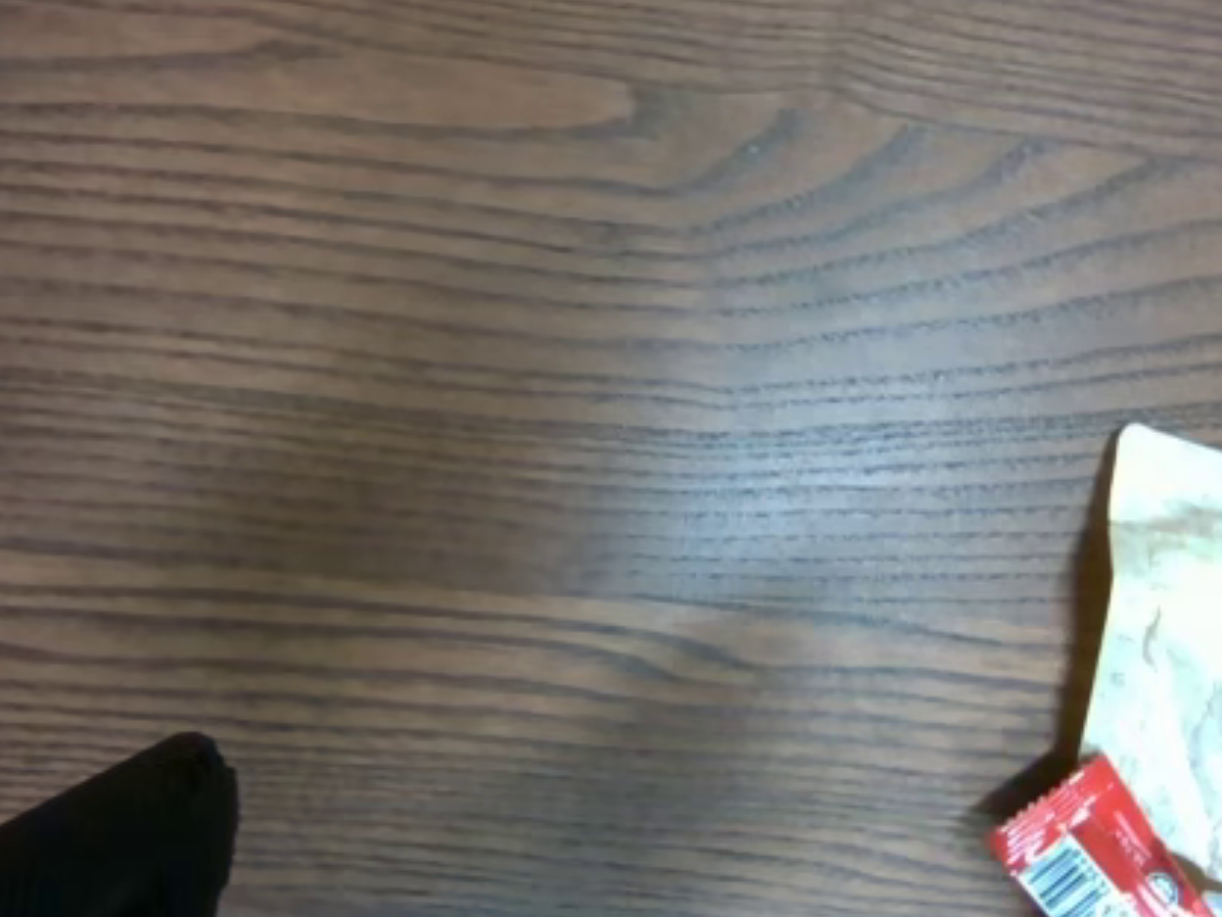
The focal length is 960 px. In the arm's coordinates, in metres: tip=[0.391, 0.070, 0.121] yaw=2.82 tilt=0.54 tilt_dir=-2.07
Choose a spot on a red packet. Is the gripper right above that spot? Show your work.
Red packet: at (1082, 850)
Where the gripper would land: (661, 640)
Error right in the image ~ 0.094 m
Error up in the image ~ -0.046 m
Image right, in the arm's axes = (cos(yaw), sin(yaw)) = (cos(2.82), sin(2.82)) = (-0.949, 0.316)
Image up, in the arm's axes = (-sin(yaw), cos(yaw)) = (-0.316, -0.949)
Move = error right * image right + error up * image up = 0.094 * (-0.949, 0.316) + (-0.046) * (-0.316, -0.949) = (-0.075, 0.073) m
Goal = tip + move = (0.391, 0.070) + (-0.075, 0.073) = (0.316, 0.143) m
Distance to move = sqrt((-0.075)**2 + 0.073**2) = 0.105 m
Lined up (within 0.02 m)? 0.105 >= 0.02, so no
